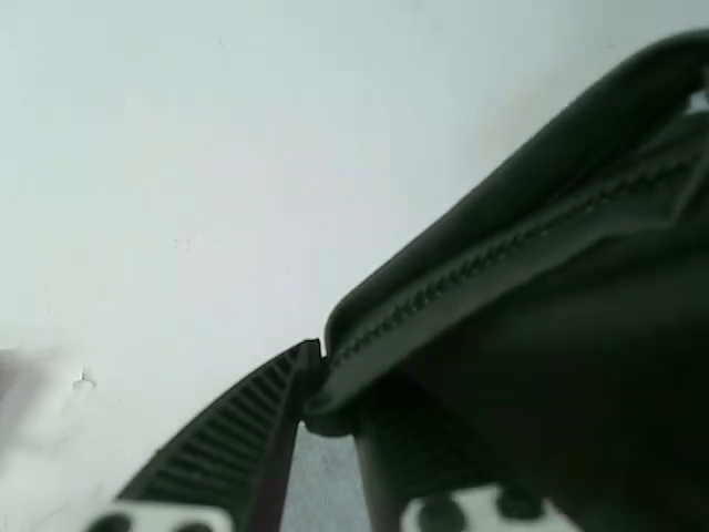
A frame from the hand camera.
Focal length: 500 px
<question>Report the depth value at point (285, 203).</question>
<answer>Estimated at 32.3 cm.</answer>
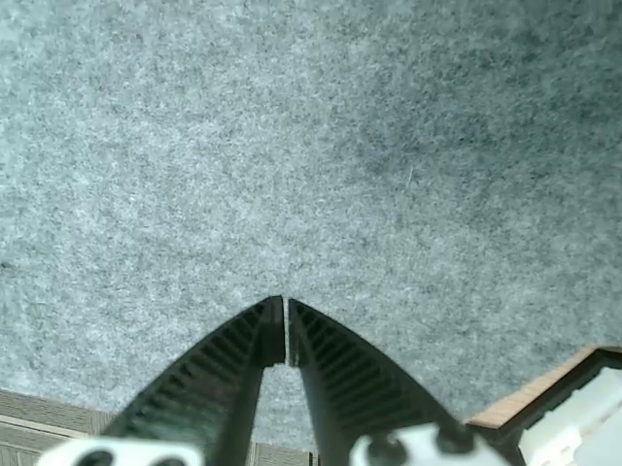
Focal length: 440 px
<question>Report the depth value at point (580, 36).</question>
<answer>Estimated at 15.3 cm.</answer>
